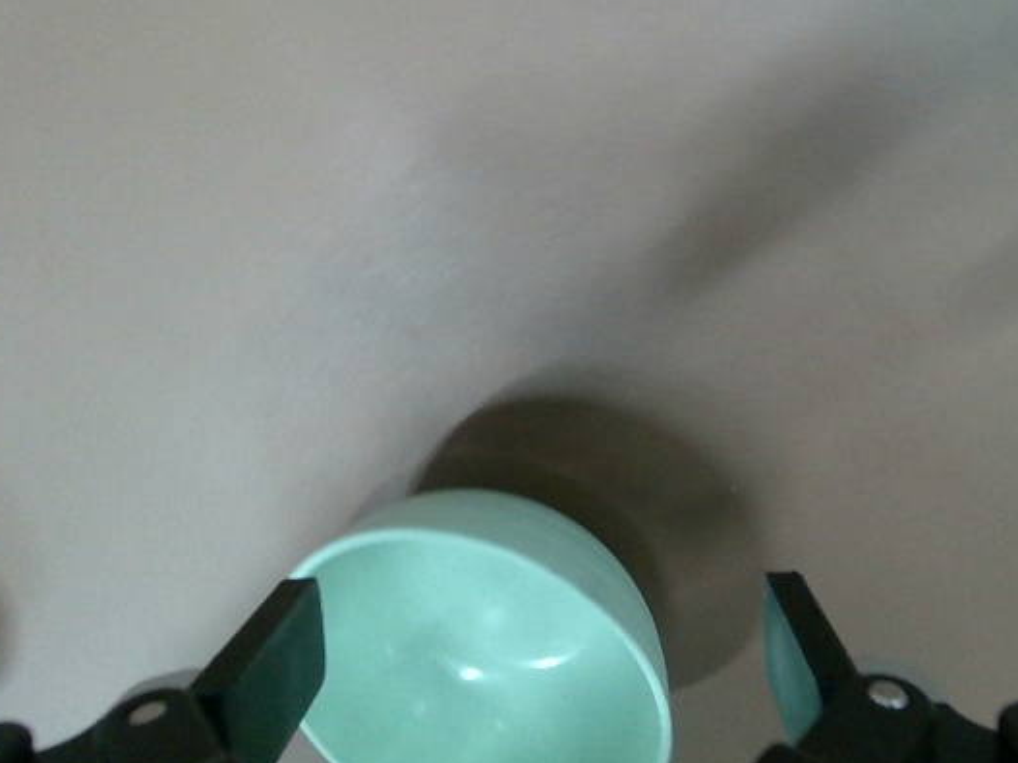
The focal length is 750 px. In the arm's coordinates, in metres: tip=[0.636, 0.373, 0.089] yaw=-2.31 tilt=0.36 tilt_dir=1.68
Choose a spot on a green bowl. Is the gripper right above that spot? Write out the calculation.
Green bowl: pixel (495, 642)
Spot straight below the gripper: (626, 393)
Gap right in the picture ≈ -0.045 m
Gap up in the picture ≈ -0.098 m
Picture right, in the arm's axes = (cos(yaw), sin(yaw)) = (cos(-2.31), sin(-2.31)) = (-0.674, -0.739)
Picture up, in the arm's axes = (-sin(yaw), cos(yaw)) = (0.739, -0.674)
Move = gap right × picture right + gap up × picture up = -0.045 × (-0.674, -0.739) + (-0.098) × (0.739, -0.674) = (-0.042, 0.099) m
Goal = tip + move = (0.636, 0.373) + (-0.042, 0.099) = (0.594, 0.472) m
Distance to move = √((-0.042)² + 0.099²) = 0.108 m
Lined up (within 0.02 m)? 0.108 ≥ 0.02, so no
